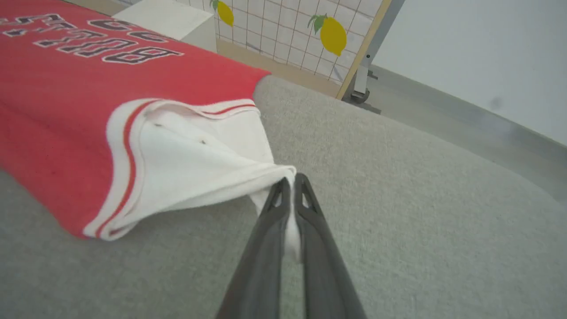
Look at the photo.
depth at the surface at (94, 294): 0.098 meters.
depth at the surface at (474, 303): 0.136 meters.
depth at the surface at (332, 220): 0.145 meters.
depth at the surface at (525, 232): 0.183 meters.
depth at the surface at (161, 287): 0.106 meters.
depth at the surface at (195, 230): 0.123 meters.
